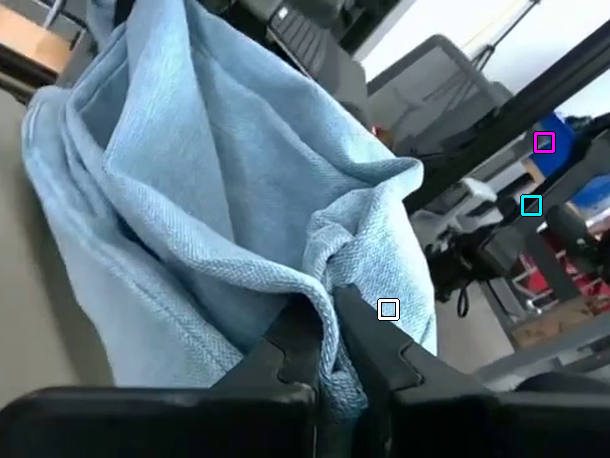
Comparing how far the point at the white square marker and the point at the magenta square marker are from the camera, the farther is the point at the magenta square marker.
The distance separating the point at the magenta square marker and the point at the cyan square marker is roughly 53 in.
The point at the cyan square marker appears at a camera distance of 27 in.
